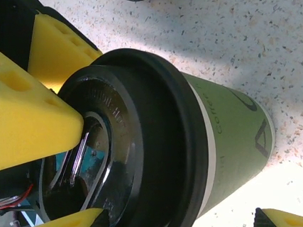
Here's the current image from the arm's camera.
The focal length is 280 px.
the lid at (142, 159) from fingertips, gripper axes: left: 0.5 inches, up: 0.9 inches and forward: 0.1 inches
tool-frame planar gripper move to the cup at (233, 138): right: 0.9 inches and up: 0.3 inches
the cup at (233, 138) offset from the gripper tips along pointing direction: 1.6 inches
